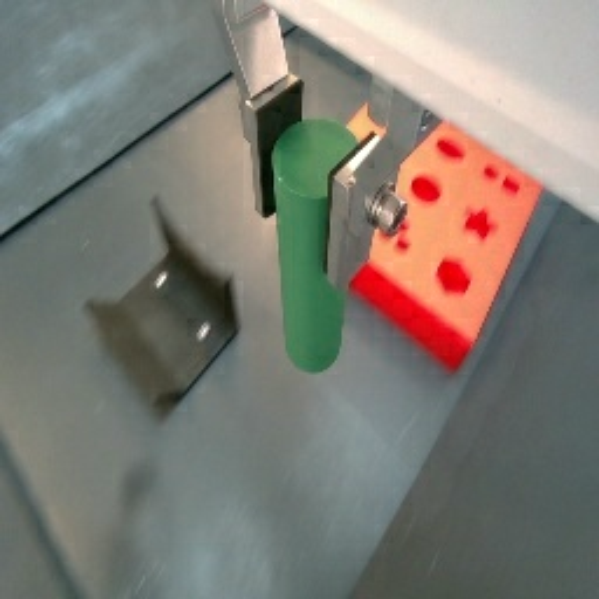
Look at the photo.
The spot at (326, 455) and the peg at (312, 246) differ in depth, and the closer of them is the peg at (312, 246).
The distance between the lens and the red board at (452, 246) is 0.390 metres.
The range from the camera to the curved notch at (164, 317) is 0.401 metres.
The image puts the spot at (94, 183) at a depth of 0.499 metres.
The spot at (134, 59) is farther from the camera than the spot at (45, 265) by 0.086 metres.
